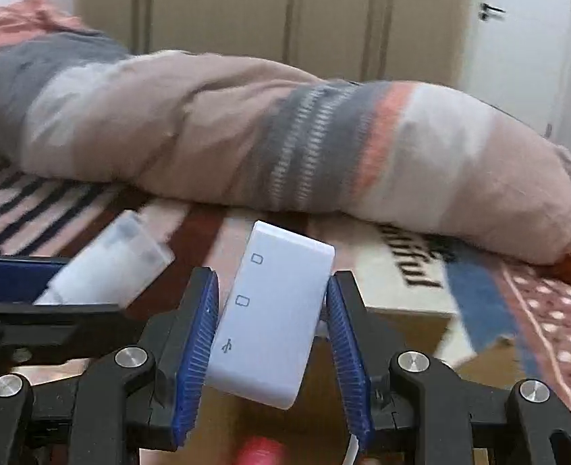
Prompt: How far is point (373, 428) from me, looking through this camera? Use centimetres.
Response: 7.2

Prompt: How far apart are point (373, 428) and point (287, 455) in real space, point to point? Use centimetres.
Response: 29.7

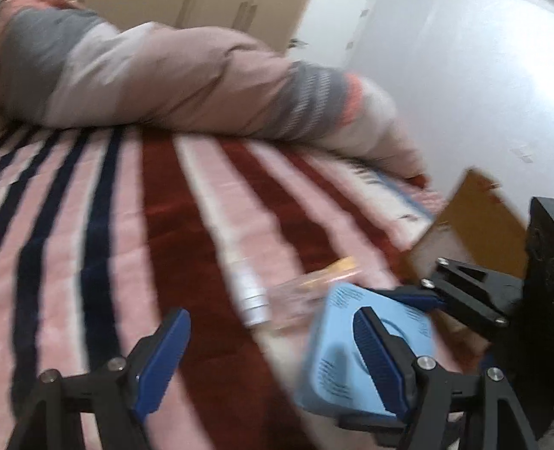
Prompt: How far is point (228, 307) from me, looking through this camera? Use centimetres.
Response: 21.6

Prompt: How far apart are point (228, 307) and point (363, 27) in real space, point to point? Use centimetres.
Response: 338.4

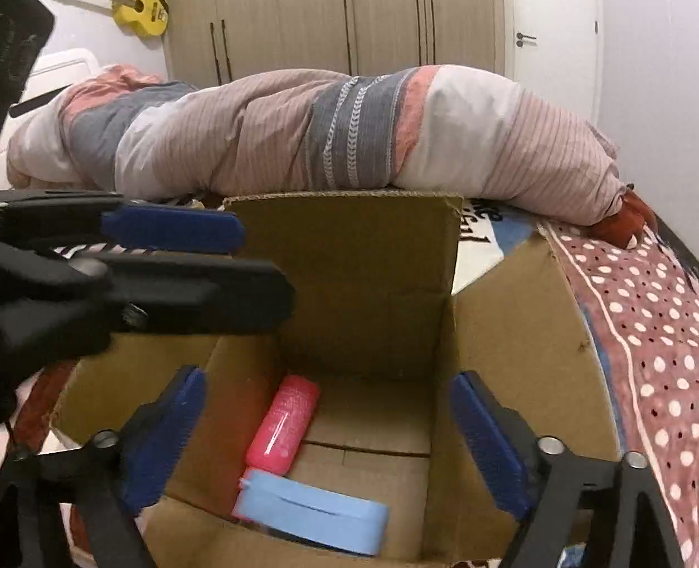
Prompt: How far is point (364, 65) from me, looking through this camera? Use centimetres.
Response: 171.9

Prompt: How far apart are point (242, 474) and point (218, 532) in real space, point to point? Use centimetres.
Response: 10.1

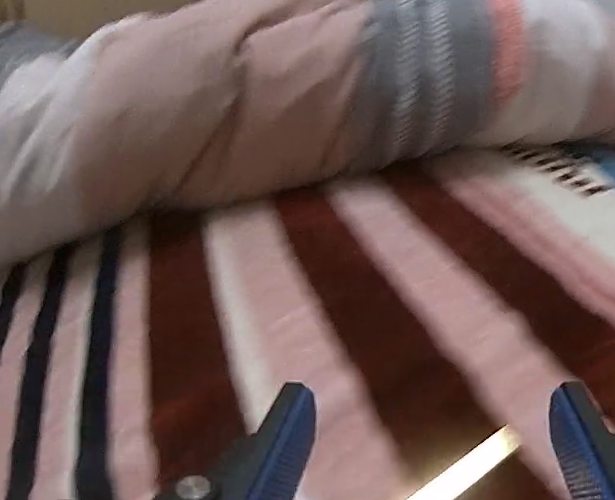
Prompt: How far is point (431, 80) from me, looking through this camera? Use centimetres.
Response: 50.5

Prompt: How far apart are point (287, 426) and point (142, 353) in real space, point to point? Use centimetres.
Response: 33.3

